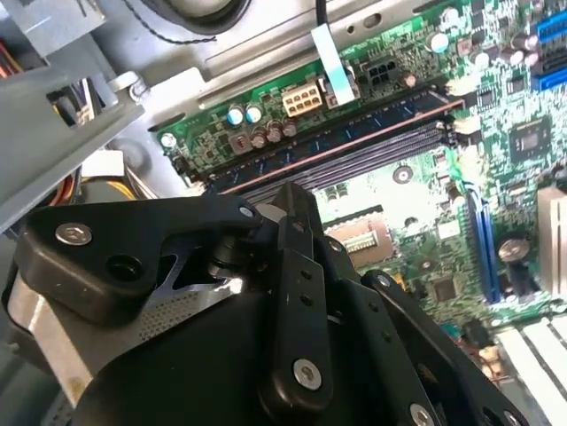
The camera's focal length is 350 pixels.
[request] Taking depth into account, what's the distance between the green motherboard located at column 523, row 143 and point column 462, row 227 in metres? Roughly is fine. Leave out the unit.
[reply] 0.06
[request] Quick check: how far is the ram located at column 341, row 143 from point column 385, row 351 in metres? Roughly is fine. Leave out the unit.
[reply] 0.11
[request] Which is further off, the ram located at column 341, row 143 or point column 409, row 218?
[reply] point column 409, row 218
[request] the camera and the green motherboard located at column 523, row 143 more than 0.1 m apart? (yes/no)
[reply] yes
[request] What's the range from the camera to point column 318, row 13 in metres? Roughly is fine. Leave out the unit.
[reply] 0.16
